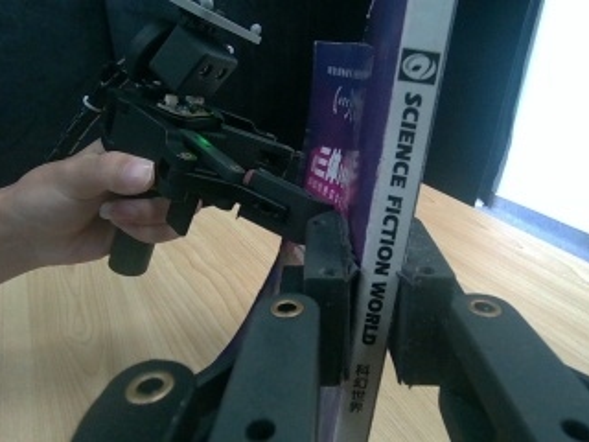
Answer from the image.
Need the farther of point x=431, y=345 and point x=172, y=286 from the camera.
point x=172, y=286

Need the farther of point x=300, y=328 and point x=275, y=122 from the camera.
point x=275, y=122

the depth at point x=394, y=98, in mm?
64

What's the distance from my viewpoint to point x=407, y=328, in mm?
75

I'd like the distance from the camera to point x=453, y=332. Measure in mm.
67

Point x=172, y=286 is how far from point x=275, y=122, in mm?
1024

